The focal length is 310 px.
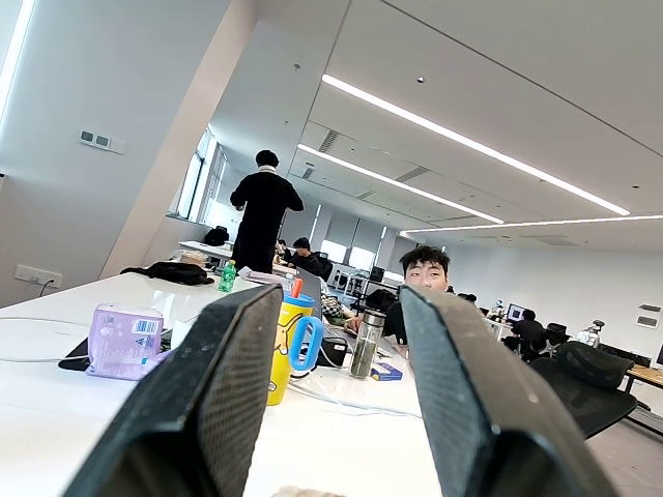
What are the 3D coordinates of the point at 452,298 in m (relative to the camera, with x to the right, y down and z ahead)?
(0.028, 0.007, 0.076)

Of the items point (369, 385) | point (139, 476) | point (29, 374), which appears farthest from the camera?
point (369, 385)

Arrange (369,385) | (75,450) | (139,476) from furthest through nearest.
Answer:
(369,385) > (75,450) > (139,476)

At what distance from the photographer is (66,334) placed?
61.9 centimetres

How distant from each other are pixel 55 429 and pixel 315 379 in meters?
0.481

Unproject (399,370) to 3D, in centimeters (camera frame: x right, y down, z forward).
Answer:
(20.2, 32.4, 102.9)

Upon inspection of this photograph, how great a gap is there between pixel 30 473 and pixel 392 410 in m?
0.595

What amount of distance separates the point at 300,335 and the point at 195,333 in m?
0.509

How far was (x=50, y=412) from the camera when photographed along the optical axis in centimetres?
39.5

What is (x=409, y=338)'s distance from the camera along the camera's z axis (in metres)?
0.093

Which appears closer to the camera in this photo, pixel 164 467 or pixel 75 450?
pixel 164 467

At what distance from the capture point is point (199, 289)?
1.355 metres

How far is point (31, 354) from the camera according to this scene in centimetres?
51.0

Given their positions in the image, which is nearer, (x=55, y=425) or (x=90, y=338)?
(x=55, y=425)

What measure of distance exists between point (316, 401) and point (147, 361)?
0.321 m

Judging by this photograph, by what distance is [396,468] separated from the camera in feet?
1.613

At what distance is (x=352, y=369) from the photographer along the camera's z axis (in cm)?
84.8

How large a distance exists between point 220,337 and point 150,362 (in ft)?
1.718

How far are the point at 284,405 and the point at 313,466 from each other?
16.6 cm

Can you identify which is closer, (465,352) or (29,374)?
(465,352)

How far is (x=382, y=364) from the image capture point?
95.8 centimetres

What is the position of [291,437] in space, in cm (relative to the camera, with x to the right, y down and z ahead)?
(-7.3, 26.3, 49.8)

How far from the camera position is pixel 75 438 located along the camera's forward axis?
36.7 cm
